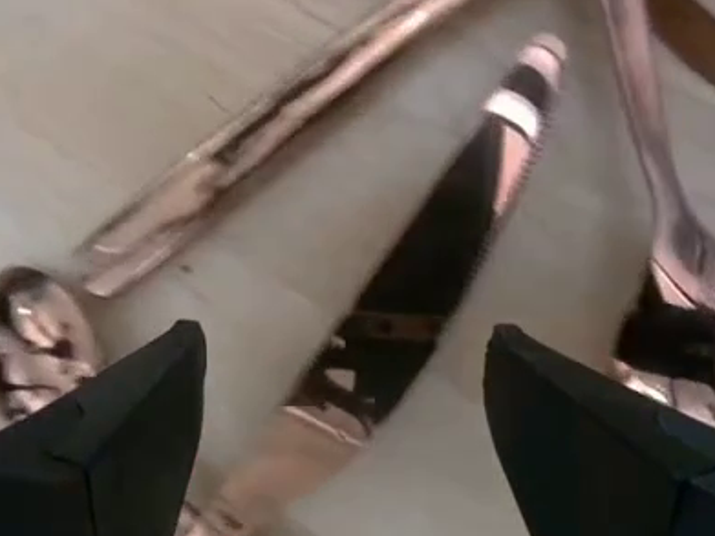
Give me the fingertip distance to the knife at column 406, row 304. 0.7 inches.
